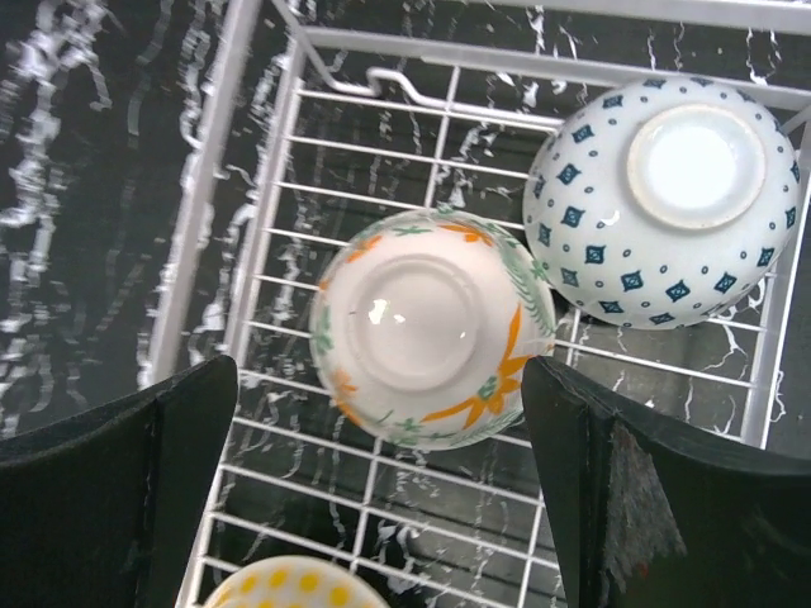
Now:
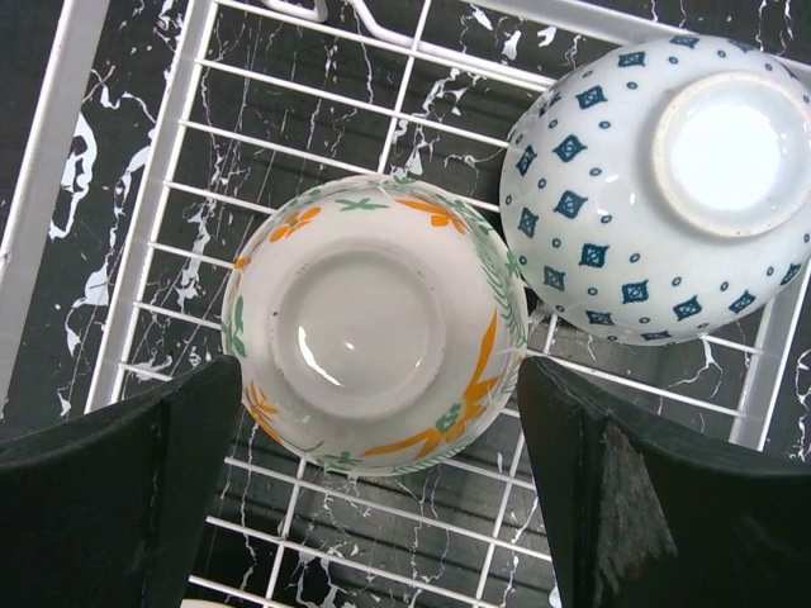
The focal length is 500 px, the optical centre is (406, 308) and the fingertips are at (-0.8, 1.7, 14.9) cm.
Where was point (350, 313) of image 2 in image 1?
[407, 309]
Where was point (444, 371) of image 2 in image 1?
[479, 349]
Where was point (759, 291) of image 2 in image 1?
[738, 273]
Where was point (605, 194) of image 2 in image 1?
[597, 206]
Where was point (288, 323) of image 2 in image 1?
[362, 319]
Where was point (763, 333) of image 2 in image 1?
[766, 313]
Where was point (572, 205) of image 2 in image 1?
[574, 217]
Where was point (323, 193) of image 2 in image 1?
[384, 225]
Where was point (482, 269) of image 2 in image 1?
[506, 272]
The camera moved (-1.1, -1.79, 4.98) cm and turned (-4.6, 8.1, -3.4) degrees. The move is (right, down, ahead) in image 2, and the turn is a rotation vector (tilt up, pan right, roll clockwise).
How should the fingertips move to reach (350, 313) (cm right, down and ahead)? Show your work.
Same point in image 1: (407, 309)
Lens distortion: small
With the camera's turn undone = (407, 309) rotated by (4.6, -8.1, 3.4) degrees = (337, 266)
Shift in y = 266 - 313 = -47 px
Pixels from centre = 266 - 308 = -42 px
Depth = (focal length · move down - pixels from centre · move ahead) / shift = (500 · (-1.79) - (-42) · 4.98) / (-47) = (-895 - (-209.16)) / (-47) = -685.84 / (-47) = 14.6 cm
Right of the camera = (x - centre x) · depth / focal length = (350 - 406) · 14.6 / 500 = -1.6 cm
Down from the camera = (y - centre y) · depth / focal length = (313 - 308) · 14.6 / 500 = 0.1 cm
From the fingertips = (right, down, depth) - fingertips = (-1.6, 0.1, 14.6) - (-0.8, 1.7, 14.9) = (-0.8, -1.6, -0.3) cm
Is that point where the fingertips would close? maybe
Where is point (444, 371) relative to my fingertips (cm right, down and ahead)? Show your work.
Same point in image 1: (479, 349)
Lens distortion: small
With the camera's turn undone = (479, 349) rotated by (4.6, -8.1, 3.4) degrees = (406, 311)
Shift in y = 311 - 371 = -60 px
Pixels from centre = 311 - 308 = 3 px
Depth = (focal length · move down - pixels from centre · move ahead) / shift = (500 · (-1.79) - 3 · 4.98) / (-60) = (-895 - 14.94) / (-60) = -909.94 / (-60) = 15.2 cm
Right of the camera = (x - centre x) · depth / focal length = (444 - 406) · 15.2 / 500 = 1.2 cm
Down from the camera = (y - centre y) · depth / focal length = (371 - 308) · 15.2 / 500 = 1.9 cm
From the fingertips = (right, down, depth) - fingertips = (1.2, 1.9, 15.2) - (-0.8, 1.7, 14.9) = (2.0, 0.2, 0.3) cm
Is that point where the fingertips would close? yes
